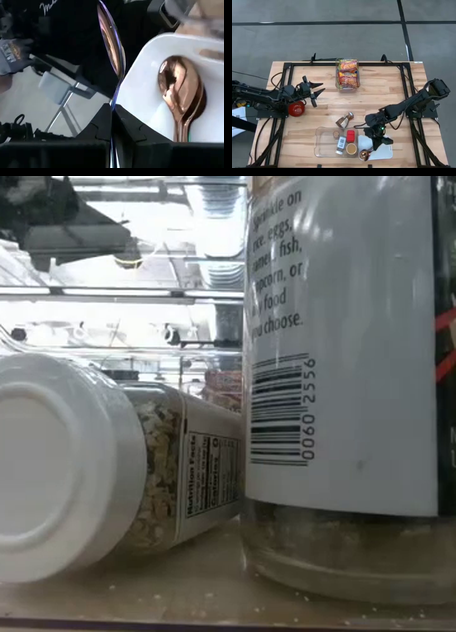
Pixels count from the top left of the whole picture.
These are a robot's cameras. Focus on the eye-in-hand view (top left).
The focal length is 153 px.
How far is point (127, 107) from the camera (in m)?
0.169
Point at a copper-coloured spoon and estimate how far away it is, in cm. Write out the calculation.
Pixel: (182, 95)
Opposite edges: (172, 56), (191, 122)
Apparent size = √((191 − 172)² + (122 − 56)²) = 69 px
Actual size ≈ 7.6 cm
Depth = focal length × actual size ÷ apparent size = 153 × 7.6 ÷ 69 = 16.9 cm
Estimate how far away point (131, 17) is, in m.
0.633
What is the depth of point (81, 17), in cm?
58.5
